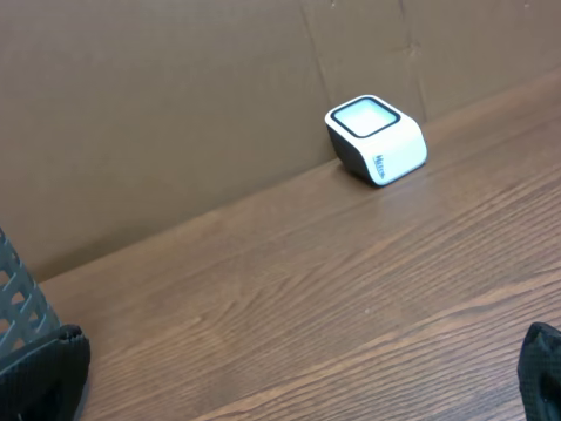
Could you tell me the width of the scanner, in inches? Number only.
4.5
